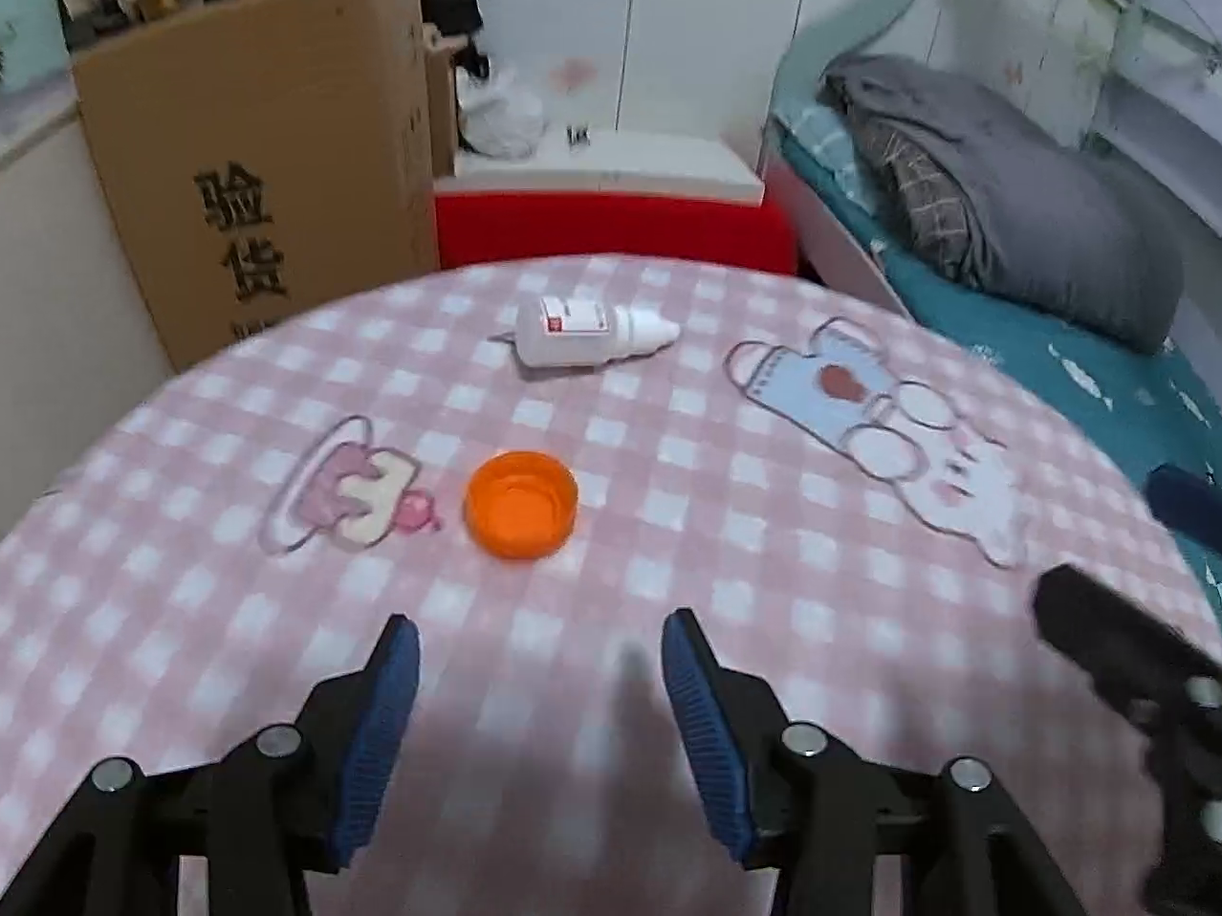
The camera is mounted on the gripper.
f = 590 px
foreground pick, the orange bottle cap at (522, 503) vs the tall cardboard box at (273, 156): the orange bottle cap
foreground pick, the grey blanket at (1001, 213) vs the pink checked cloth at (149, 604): the pink checked cloth
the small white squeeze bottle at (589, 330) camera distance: 18.9 cm
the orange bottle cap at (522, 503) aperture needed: 3.0 cm
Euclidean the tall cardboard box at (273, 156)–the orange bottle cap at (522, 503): 69.8 cm
